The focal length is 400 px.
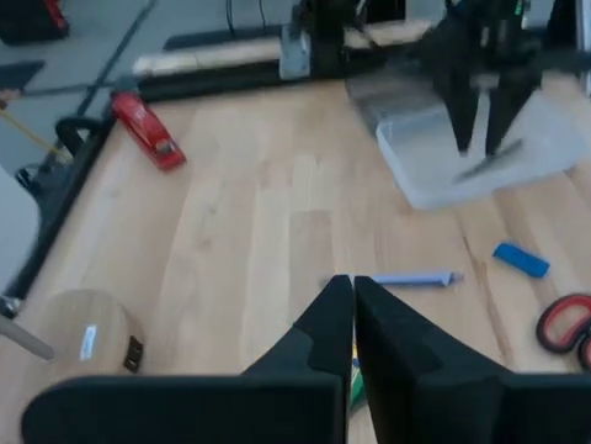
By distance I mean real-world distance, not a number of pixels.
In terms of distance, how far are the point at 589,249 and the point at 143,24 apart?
356.4 cm

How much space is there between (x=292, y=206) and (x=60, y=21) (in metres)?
3.65

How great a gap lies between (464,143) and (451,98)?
52 millimetres

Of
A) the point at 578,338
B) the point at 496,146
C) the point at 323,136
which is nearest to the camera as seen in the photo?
the point at 578,338

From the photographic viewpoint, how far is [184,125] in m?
0.64

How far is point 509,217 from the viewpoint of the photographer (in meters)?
0.42

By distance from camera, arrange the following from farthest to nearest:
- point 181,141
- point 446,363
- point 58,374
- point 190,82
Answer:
1. point 190,82
2. point 181,141
3. point 58,374
4. point 446,363

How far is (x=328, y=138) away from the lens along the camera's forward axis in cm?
55.9

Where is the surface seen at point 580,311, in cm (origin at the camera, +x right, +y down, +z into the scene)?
(25.5, 8.0, 34.0)

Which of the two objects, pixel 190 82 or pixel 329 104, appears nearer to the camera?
pixel 329 104

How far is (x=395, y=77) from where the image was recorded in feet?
2.00

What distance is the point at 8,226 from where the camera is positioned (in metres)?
0.25

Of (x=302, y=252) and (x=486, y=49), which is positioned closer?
(x=486, y=49)

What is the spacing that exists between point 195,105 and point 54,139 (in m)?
2.03

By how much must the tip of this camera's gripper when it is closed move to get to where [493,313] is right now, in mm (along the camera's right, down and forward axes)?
(165, 64, 246)

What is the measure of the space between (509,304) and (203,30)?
3106mm

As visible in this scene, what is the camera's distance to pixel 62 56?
306.1 centimetres

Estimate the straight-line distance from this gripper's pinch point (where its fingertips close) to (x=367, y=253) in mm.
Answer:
319

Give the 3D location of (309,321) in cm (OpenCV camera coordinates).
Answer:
(0.3, 1.9, 7.7)

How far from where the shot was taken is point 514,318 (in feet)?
1.14

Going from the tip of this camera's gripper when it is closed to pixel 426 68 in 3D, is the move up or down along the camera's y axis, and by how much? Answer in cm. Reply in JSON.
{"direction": "up", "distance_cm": 18.3}

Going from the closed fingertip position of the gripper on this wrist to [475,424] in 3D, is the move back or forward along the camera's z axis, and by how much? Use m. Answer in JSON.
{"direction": "back", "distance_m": 0.068}

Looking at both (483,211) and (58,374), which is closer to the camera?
(58,374)

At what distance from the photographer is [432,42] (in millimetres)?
364

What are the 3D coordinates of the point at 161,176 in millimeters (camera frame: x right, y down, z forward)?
(-184, -62, 562)

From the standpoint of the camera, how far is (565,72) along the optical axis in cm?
31.9

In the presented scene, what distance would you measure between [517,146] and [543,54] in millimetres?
178
